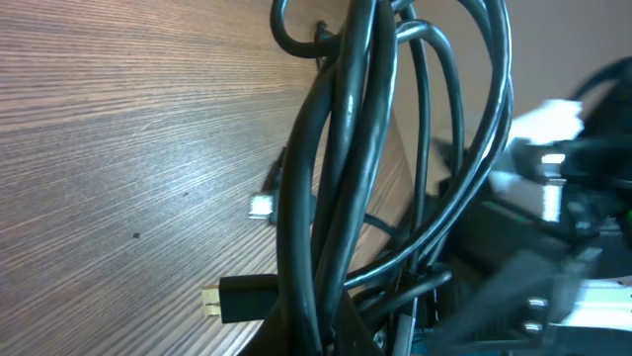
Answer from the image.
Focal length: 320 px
nearer to lens (the spot at [391, 211] / the spot at [82, 329]): the spot at [82, 329]
deeper of the spot at [119, 180] and the spot at [70, 216]: the spot at [119, 180]
camera-nearest of the spot at [71, 111] and the spot at [196, 18]: the spot at [71, 111]
